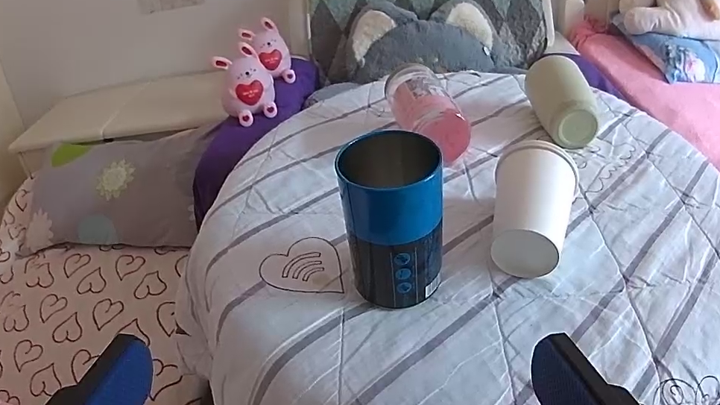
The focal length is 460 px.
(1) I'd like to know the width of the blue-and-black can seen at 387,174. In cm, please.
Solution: 6.2 cm
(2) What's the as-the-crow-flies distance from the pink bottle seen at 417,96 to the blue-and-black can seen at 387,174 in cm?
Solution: 18.5 cm
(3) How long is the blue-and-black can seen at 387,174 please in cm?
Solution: 12.2 cm
